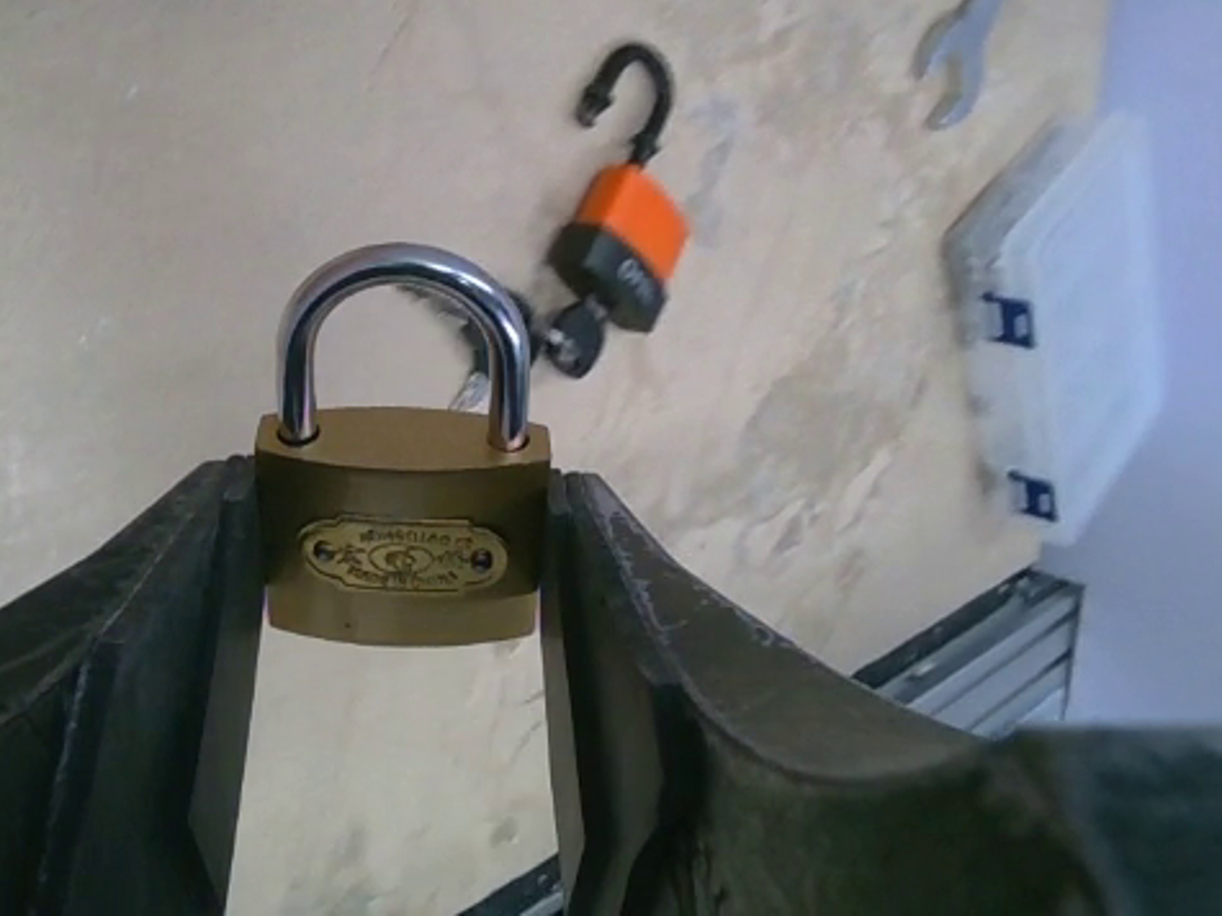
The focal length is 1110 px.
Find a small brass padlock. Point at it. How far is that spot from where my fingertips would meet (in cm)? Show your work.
Where the fingertips would meet: pixel (405, 489), depth ≈ 14.8 cm
Small brass padlock: pixel (397, 490), depth ≈ 13.1 cm
Forward = object depth - fingertip depth = 13.1 - 14.8 = -1.7 cm
Right of the fingertips ≈ 0.0 cm
Down from the fingertips ≈ -0.3 cm
Total distance = sqrt(forward^2 + right^2 + down^2) = sqrt((-1.7)^2 + 0.0^2 + (-0.3)^2) = 1.7 cm
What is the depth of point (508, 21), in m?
0.34
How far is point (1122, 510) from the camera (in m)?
0.70
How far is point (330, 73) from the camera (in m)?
0.31
